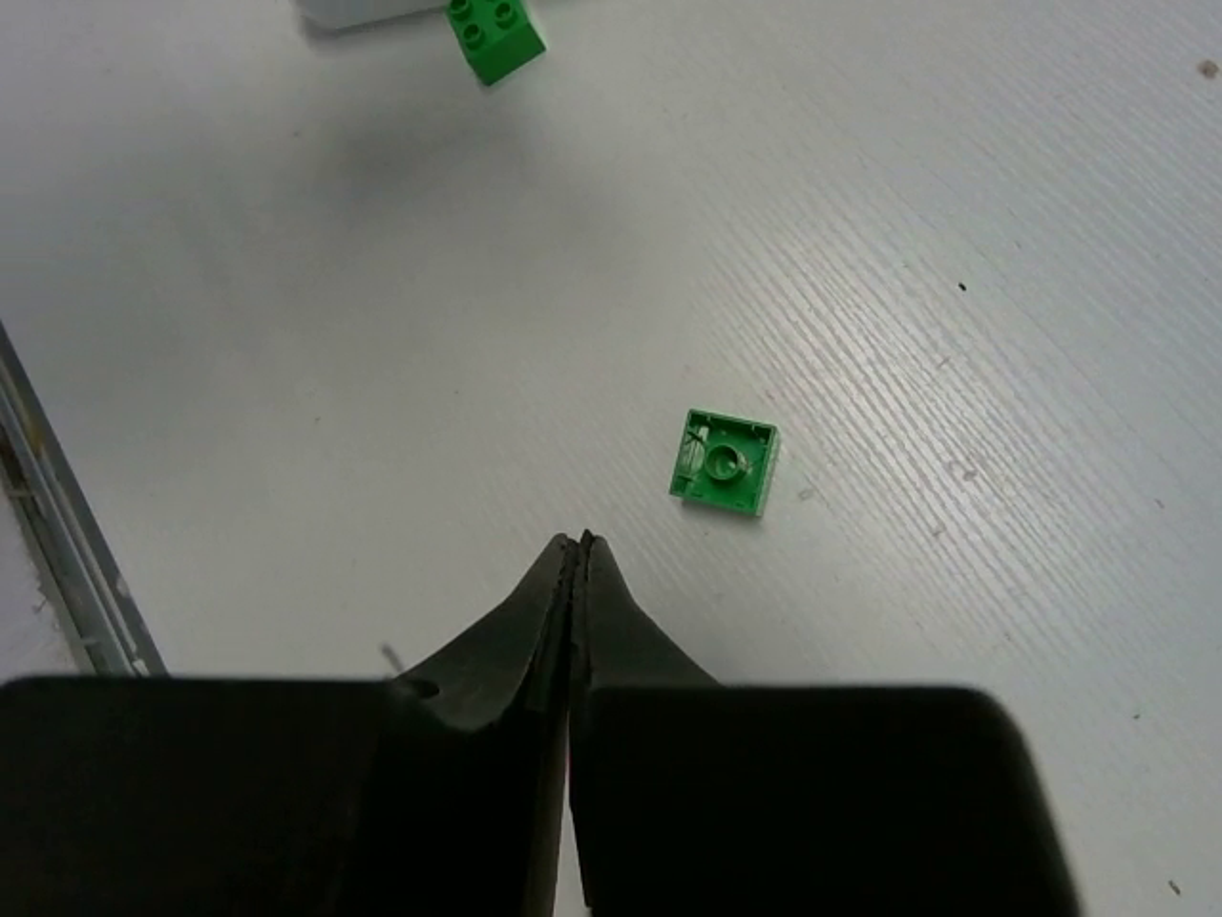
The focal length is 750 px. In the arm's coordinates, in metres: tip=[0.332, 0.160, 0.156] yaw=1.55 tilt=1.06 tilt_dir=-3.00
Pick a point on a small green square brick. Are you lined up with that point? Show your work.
Small green square brick: at (728, 453)
Where the gripper would land, going straight down: (699, 567)
Offset right in the image ~ 0.014 m
Offset up in the image ~ 0.041 m
Image right, in the arm's axes = (cos(yaw), sin(yaw)) = (cos(1.55), sin(1.55)) = (0.021, 1.000)
Image up, in the arm's axes = (-sin(yaw), cos(yaw)) = (-1.000, 0.021)
Move = offset right * image right + offset up * image up = 0.014 * (0.021, 1.000) + 0.041 * (-1.000, 0.021) = (-0.041, 0.015) m
Goal = tip + move = (0.332, 0.160) + (-0.041, 0.015) = (0.291, 0.175) m
Length of the move = sqrt((-0.041)**2 + 0.015**2) = 0.044 m
Lined up (within 0.02 m)? 0.044 >= 0.02, so no
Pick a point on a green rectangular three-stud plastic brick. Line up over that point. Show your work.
Green rectangular three-stud plastic brick: at (499, 39)
Where the gripper would land, going straight down: (699, 567)
Offset right in the image ~ -0.079 m
Offset up in the image ~ 0.220 m
Image right, in the arm's axes = (cos(yaw), sin(yaw)) = (cos(1.55), sin(1.55)) = (0.021, 1.000)
Image up, in the arm's axes = (-sin(yaw), cos(yaw)) = (-1.000, 0.021)
Move = offset right * image right + offset up * image up = -0.079 * (0.021, 1.000) + 0.220 * (-1.000, 0.021) = (-0.222, -0.074) m
Goal = tip + move = (0.332, 0.160) + (-0.222, -0.074) = (0.110, 0.086) m
Length of the move = sqrt((-0.222)**2 + (-0.074)**2) = 0.234 m
Lined up before moving (within 0.02 m)? 0.234 >= 0.02, so no
